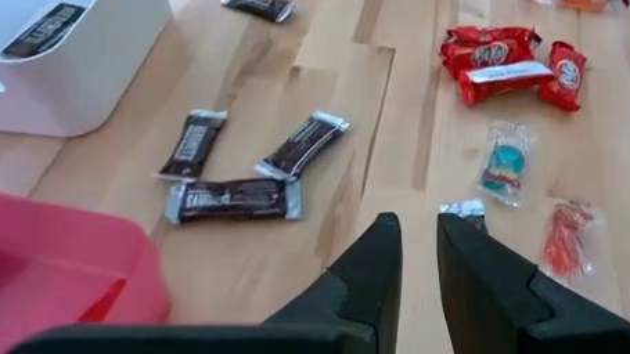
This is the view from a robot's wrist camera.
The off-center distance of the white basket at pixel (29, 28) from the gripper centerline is 322 mm to the left.
